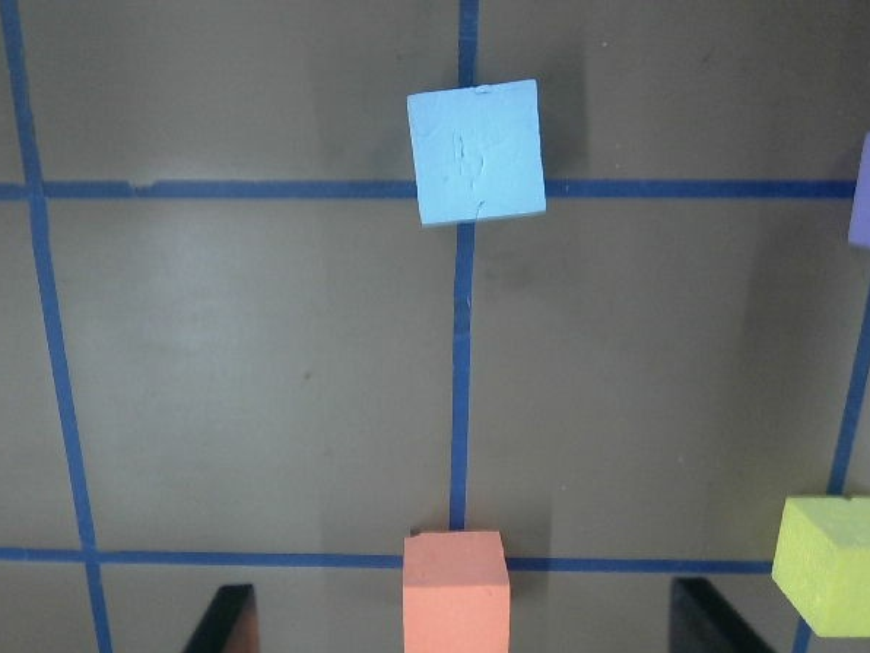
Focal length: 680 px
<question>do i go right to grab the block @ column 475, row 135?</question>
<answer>Yes.</answer>
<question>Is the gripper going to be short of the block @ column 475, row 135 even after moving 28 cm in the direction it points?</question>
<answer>No.</answer>
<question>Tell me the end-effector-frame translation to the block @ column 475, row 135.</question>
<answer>1.8 cm to the right, 13.9 cm up, 16.9 cm forward.</answer>
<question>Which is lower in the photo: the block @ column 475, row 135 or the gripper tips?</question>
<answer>The gripper tips.</answer>
